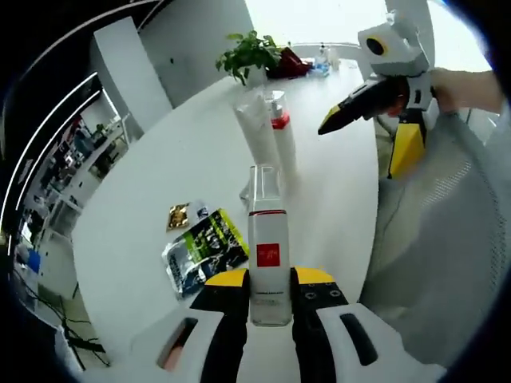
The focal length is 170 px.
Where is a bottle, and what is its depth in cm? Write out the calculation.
Pixel: (269, 255)
Edges: (249, 246), (288, 245)
Apparent size = √((288 − 249)² + (246 − 245)²) = 39 px
Physical size ≈ 2.5 cm
Depth = focal length × physical size / apparent size = 170 × 2.5 / 39 = 10.9 cm
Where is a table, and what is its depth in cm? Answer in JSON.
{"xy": [160, 183], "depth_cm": 44.8}
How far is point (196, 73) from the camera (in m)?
2.30
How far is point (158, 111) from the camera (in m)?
2.28
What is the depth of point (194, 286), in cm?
23.7
